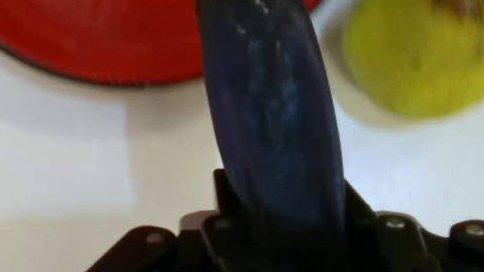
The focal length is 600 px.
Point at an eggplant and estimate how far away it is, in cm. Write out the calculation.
Position in the image: (265, 74)
Edge pixels: (216, 136), (334, 112)
Size in pixels = √((334 − 216)² + (136 − 112)²) = 120 px
Physical size ≈ 3.1 cm
Distance from the camera = focal length × physical size / size in pixels = 600 × 3.1 / 120 = 15.5 cm
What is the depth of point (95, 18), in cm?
34.4
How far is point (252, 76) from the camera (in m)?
0.147
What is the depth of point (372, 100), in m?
0.332
